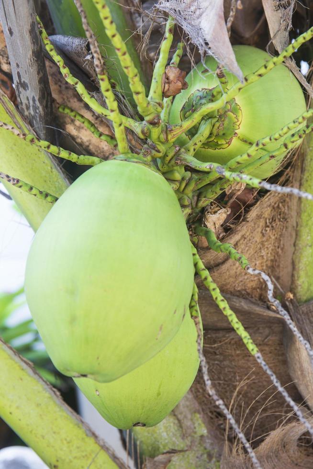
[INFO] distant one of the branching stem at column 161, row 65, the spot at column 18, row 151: the spot at column 18, row 151
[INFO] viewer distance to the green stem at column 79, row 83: 876 mm
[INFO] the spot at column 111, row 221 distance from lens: 763 mm
